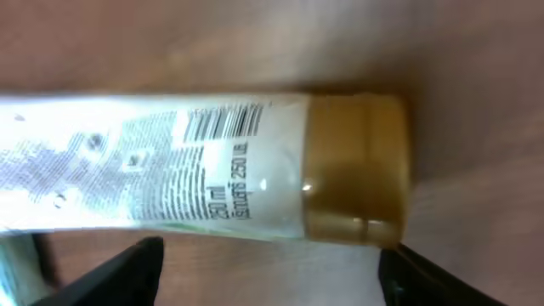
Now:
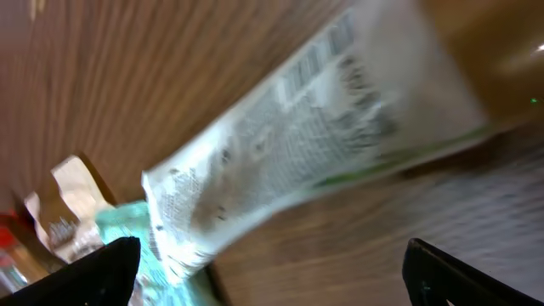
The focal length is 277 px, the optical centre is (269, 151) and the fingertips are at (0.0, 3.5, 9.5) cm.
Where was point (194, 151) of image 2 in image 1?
[59, 108]
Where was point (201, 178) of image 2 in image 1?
[52, 145]
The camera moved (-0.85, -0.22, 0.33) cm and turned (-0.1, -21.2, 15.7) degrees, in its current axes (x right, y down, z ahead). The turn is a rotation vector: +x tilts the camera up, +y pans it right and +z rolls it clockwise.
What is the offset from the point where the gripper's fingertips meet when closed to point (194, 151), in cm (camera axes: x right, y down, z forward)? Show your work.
Same point in image 1: (59, 108)
Lens distortion: small, but the point shifts too little to triangulate reliably
Estimated depth ≈ 14.2 cm
Right of the camera = (x − centre x) × depth ÷ focal length = (194 − 269) × 14.2 ÷ 277 = -3.8 cm
Down from the camera = (y − centre y) × depth ÷ focal length = (151 − 151) × 14.2 ÷ 277 = 0.0 cm
Offset = (right, down, depth) − fingertips = (-3.8, 0.0, 14.2) − (0.0, 3.5, 9.5) = (-3.8, -3.5, 4.7) cm
Between the fingers? no
